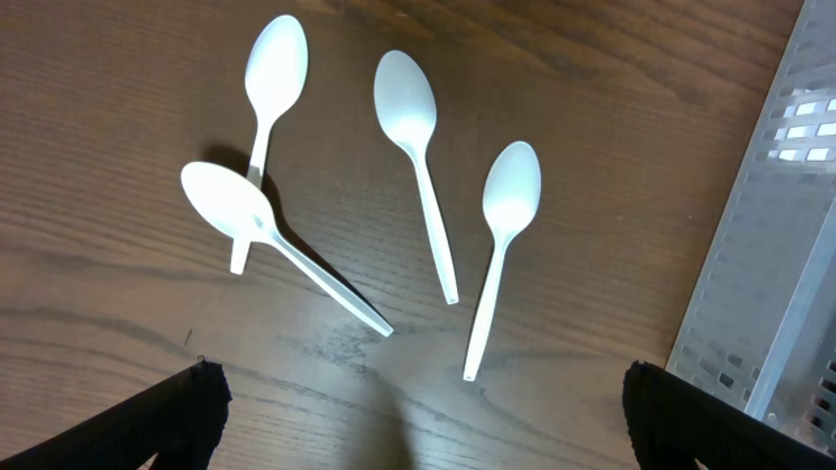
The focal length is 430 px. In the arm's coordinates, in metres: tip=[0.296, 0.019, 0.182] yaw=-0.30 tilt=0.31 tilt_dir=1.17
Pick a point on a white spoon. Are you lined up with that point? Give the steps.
White spoon: at (405, 102)
Going straight down, the gripper lands at: (410, 243)
Offset right in the picture ≈ -0.003 m
Offset up in the picture ≈ 0.090 m
Picture right, in the arm's axes = (cos(yaw), sin(yaw)) = (cos(-0.30), sin(-0.30)) = (0.955, -0.296)
Picture up, in the arm's axes = (-sin(yaw), cos(yaw)) = (0.296, 0.955)
Move = offset right · picture right + offset up · picture up = -0.003 · (0.955, -0.296) + 0.090 · (0.296, 0.955) = (0.024, 0.087) m
Target = tip + move = (0.296, 0.019) + (0.024, 0.087) = (0.320, 0.106) m
Length of the move = √(0.024² + 0.087²) = 0.090 m
Lined up (within 0.02 m)? 0.090 ≥ 0.02, so no
